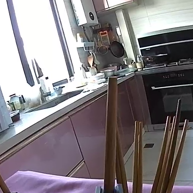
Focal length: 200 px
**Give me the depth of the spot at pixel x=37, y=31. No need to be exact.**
207 cm.

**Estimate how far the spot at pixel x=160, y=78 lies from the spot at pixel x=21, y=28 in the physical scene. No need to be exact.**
160 cm.

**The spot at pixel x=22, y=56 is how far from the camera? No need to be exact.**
181 cm.

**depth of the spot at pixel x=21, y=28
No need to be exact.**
186 cm.

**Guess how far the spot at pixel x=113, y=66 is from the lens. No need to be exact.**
275 cm.

